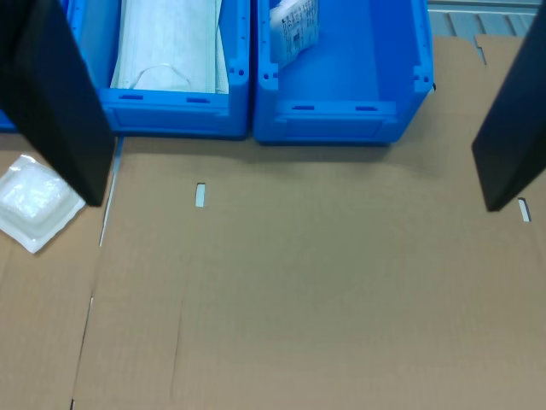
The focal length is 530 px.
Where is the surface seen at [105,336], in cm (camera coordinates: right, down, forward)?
(-13.6, 10.6, 42.4)

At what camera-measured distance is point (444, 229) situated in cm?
50.3

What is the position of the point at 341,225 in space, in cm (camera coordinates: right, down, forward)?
(6.3, 2.0, 49.7)

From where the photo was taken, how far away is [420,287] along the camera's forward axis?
1.541ft

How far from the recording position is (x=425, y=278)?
0.475m

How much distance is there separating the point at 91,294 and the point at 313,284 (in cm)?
18.7

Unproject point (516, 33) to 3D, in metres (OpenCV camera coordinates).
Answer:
(0.305, -0.216, 0.674)

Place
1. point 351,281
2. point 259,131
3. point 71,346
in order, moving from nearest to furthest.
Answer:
1. point 71,346
2. point 351,281
3. point 259,131

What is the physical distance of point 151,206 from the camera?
0.491 meters

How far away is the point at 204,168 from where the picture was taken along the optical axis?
518 millimetres

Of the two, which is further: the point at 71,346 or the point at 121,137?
the point at 121,137

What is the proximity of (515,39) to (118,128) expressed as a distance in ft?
1.608

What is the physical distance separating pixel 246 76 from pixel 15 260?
25.1 centimetres

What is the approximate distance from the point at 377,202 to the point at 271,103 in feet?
0.472

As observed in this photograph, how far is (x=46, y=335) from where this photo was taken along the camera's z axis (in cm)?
42.1

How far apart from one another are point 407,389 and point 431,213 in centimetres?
17.1

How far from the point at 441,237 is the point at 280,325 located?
0.582 feet

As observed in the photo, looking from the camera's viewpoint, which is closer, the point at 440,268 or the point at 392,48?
the point at 440,268

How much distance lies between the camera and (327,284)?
46.3cm

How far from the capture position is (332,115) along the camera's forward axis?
0.492 m

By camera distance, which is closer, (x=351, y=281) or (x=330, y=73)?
(x=351, y=281)

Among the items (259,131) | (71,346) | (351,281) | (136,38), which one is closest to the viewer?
(71,346)

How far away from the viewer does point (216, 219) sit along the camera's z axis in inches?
19.27
